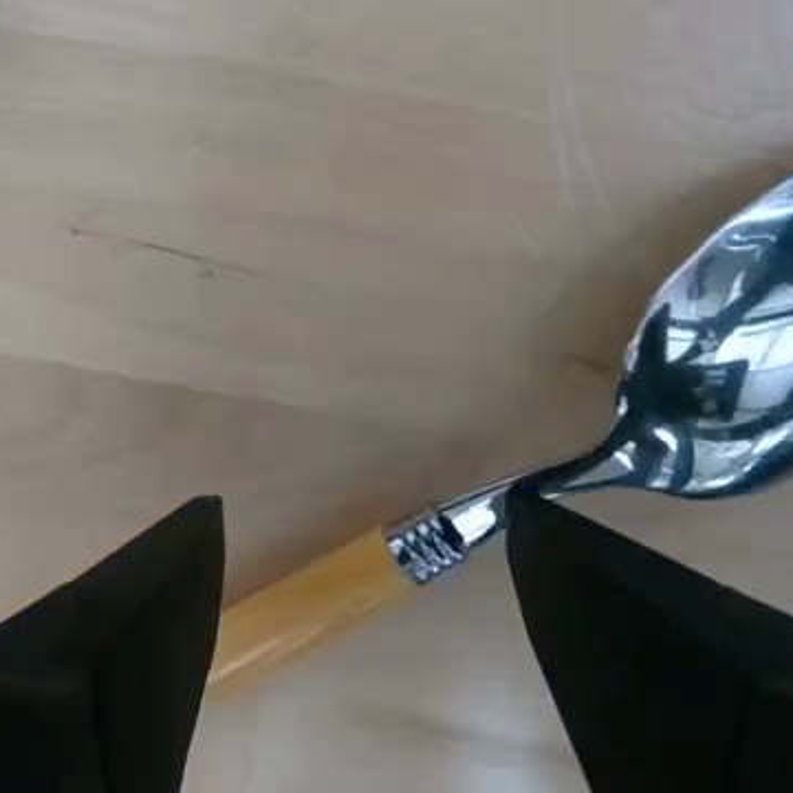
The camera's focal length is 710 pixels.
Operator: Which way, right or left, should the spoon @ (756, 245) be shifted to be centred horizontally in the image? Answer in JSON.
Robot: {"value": "left"}
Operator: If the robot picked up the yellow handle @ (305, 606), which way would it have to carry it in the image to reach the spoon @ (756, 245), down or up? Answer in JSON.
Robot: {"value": "up"}
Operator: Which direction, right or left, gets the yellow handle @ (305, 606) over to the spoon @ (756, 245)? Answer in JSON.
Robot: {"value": "right"}
